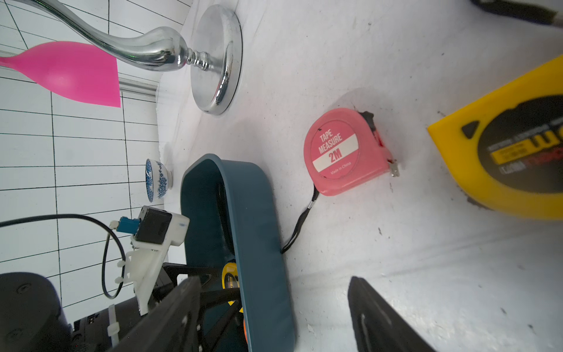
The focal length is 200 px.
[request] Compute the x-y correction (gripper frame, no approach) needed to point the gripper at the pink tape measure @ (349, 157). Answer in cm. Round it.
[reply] 5 cm to the right, then 4 cm up
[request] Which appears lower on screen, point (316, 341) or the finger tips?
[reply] Point (316, 341)
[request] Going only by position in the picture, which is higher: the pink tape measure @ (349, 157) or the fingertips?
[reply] The pink tape measure @ (349, 157)
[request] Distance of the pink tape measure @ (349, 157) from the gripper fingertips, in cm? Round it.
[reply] About 10 cm
